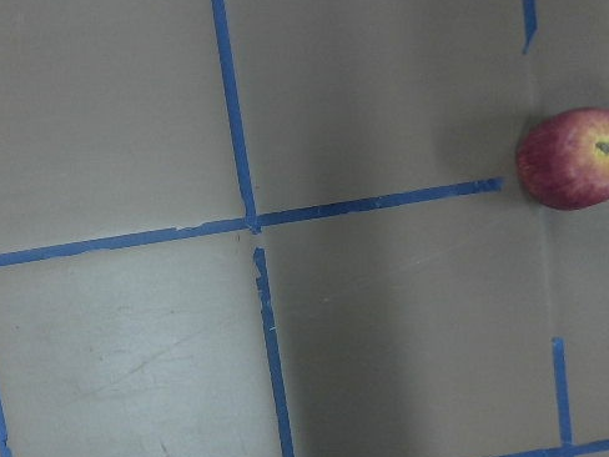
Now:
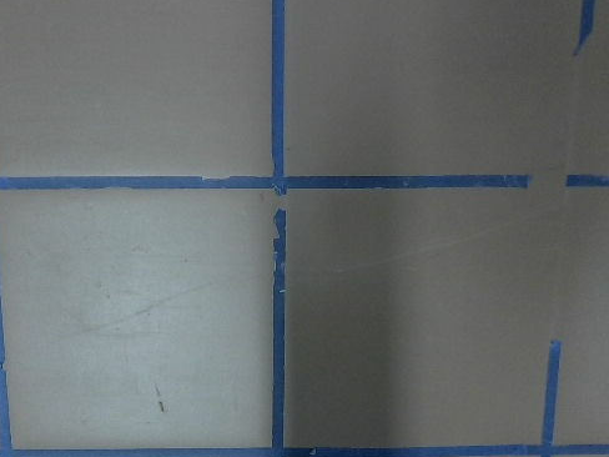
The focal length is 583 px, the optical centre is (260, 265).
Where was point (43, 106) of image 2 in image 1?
[11, 183]
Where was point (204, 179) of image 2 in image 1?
[178, 229]
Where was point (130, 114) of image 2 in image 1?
[97, 177]
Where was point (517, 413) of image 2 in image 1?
[530, 418]
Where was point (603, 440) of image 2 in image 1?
out of view
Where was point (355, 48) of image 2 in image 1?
[305, 81]
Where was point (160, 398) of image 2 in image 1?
[167, 454]
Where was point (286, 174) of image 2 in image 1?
[258, 212]
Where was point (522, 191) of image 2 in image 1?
[495, 194]
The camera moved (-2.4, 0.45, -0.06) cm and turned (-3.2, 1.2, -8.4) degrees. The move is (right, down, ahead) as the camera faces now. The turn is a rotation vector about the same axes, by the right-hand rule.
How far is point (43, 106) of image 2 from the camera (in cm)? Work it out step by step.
Match in image 1: (11, 183)
Lens distortion: small
With the camera's turn undone = (11, 183) rotated by (3.2, -1.2, 8.4) degrees = (11, 111)
Disparity in x = 11 - 43 = -32 px
Pixels from centre = 11 - 260 = -249 px
Depth = (focal length × move right - pixels from centre × move ahead) / disparity = (583 × (-2.4) - (-249) × (-0.06)) / (-32) = (-1399.2 - 14.94) / (-32) = -1414.14 / (-32) = 44.2 cm
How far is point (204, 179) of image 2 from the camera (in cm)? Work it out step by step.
Match in image 1: (178, 229)
Lens distortion: small
With the camera's turn undone = (178, 229) rotated by (3.2, -1.2, 8.4) degrees = (174, 183)
Disparity in x = 174 - 204 = -30 px
Pixels from centre = 174 - 260 = -86 px
Depth = (focal length × move right - pixels from centre × move ahead) / disparity = (583 × (-2.4) - (-86) × (-0.06)) / (-30) = (-1399.2 - 5.16) / (-30) = -1404.36 / (-30) = 46.8 cm
